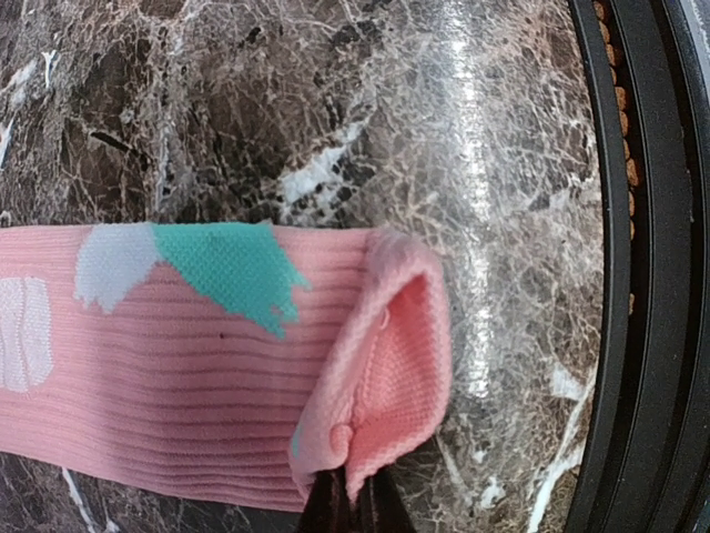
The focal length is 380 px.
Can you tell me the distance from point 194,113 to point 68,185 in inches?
1.95

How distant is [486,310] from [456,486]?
55 millimetres

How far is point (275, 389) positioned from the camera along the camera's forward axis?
9.4 centimetres

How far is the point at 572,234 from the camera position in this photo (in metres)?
0.09

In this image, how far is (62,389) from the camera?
3.86 inches

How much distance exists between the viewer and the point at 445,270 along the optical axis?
9.4 cm

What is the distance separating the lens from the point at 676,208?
0.09 meters

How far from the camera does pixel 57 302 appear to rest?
97mm

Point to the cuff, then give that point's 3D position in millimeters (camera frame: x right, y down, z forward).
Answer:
[388,368], at (10, 24, 87)

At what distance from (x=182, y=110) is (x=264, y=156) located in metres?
0.03

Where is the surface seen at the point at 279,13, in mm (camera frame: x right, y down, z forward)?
(-19, -72, 91)

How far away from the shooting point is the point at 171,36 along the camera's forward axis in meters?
0.09

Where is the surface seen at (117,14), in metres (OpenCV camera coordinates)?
(-0.077, -0.085, 0.092)

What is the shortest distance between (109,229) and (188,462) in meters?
0.07

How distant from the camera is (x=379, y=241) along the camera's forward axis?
0.09 metres
